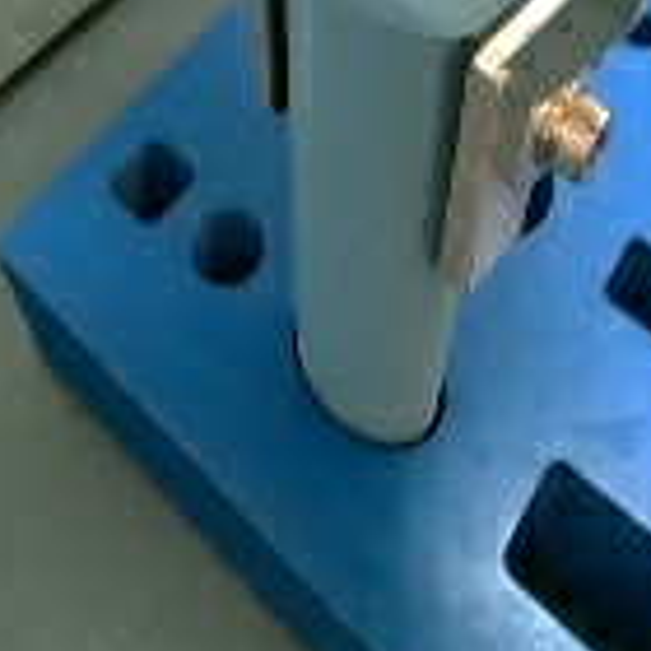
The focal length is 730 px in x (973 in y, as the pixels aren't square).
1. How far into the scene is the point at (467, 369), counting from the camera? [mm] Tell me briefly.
197 millimetres from the camera.
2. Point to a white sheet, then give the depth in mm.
I can't see the white sheet here.
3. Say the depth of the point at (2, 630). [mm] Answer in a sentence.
It's 218 millimetres away.
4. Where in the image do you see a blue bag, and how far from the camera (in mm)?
I can't answer that: there isn't a blue bag in the photo.
